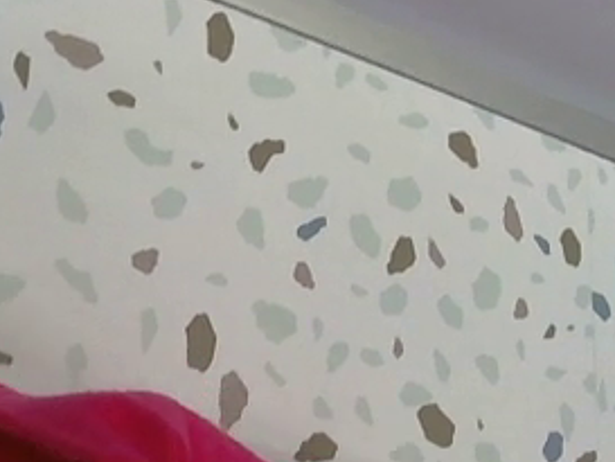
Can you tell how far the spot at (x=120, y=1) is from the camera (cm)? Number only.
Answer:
32.1
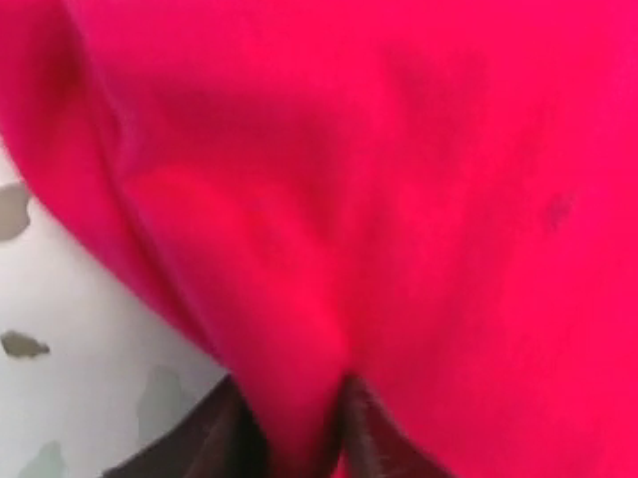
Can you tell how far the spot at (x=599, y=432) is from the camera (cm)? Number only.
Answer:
17.1
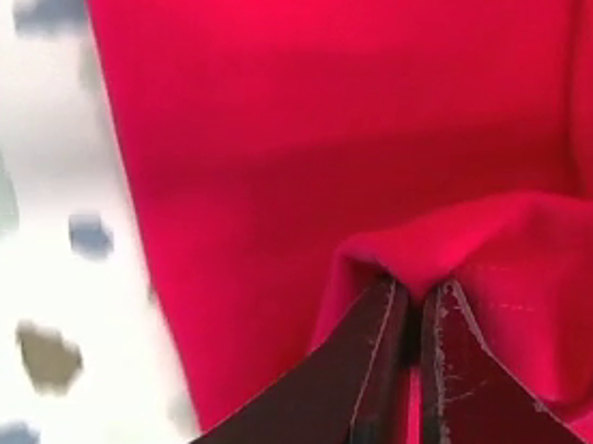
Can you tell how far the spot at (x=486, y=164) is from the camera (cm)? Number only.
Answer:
19.0
